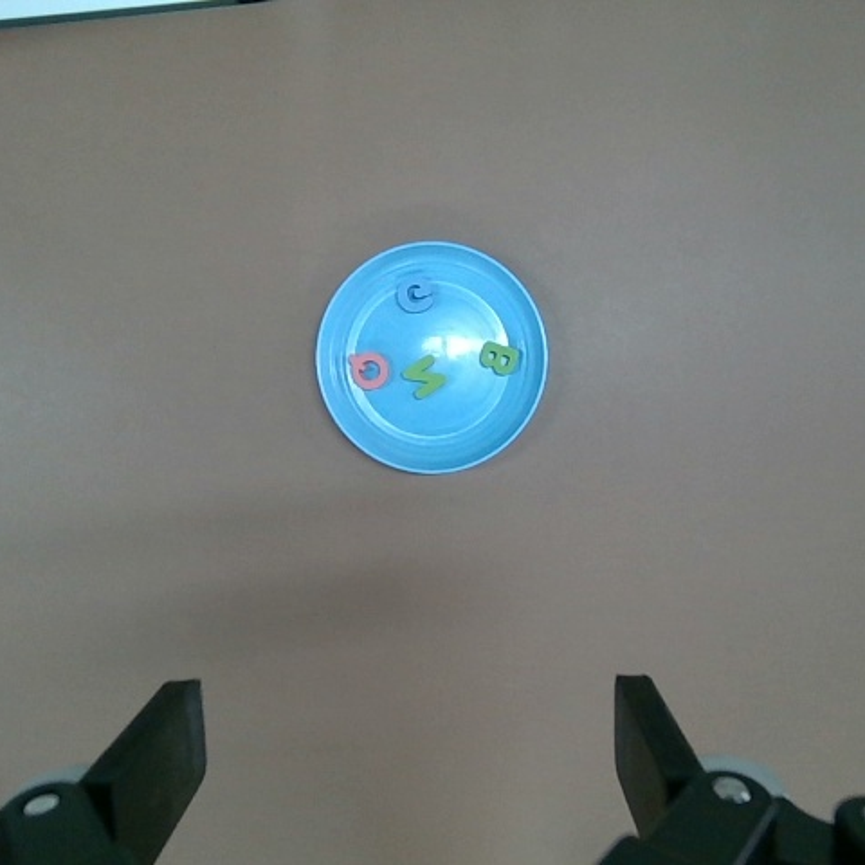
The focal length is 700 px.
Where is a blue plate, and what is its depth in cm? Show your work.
Location: (433, 334)
Endpoints: (350, 276), (512, 438)
Size in the image = √((512 - 350)² + (438 - 276)²) = 229 px
True size ≈ 19.8 cm
Distance = focal length · true size / size in the image = 700 · 19.8 / 229 = 60.5 cm
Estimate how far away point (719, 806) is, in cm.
10.0
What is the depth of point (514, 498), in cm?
62.7
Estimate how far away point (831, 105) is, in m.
0.61
